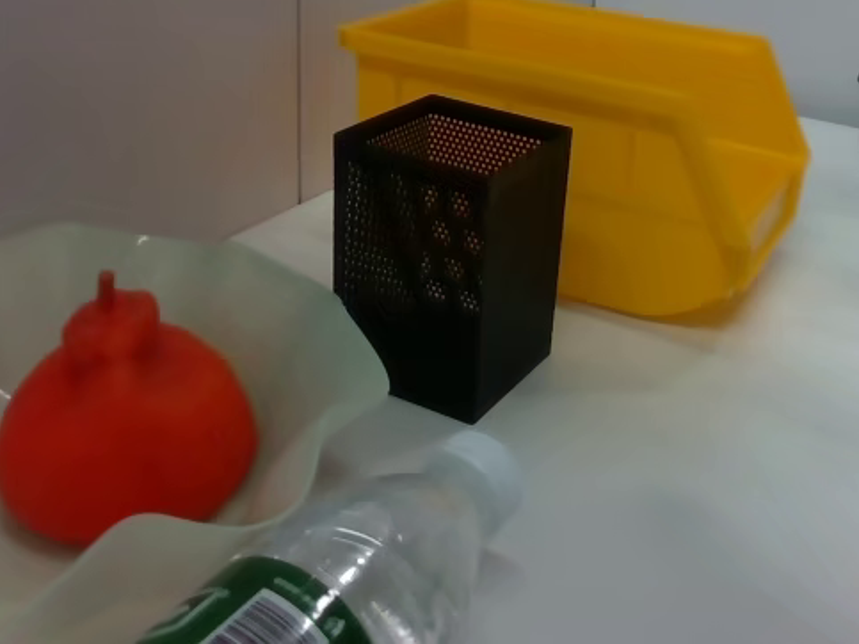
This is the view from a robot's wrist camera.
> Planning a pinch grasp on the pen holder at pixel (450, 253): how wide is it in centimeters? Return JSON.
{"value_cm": 9.5}
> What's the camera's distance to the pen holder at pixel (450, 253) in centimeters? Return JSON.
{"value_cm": 41.0}
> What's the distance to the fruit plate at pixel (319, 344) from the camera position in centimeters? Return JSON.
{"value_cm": 39.8}
